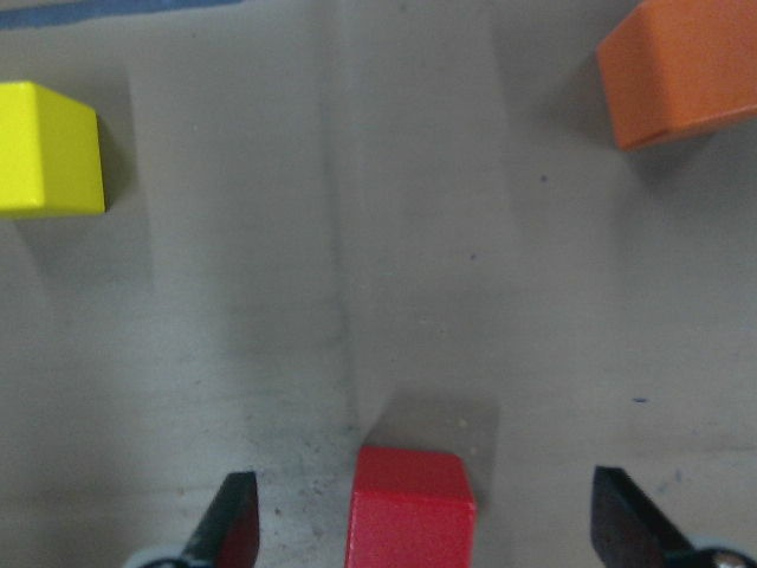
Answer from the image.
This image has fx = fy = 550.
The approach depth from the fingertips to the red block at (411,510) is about 5.5 centimetres.
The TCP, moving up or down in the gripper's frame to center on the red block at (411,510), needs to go 3.9 centimetres down.
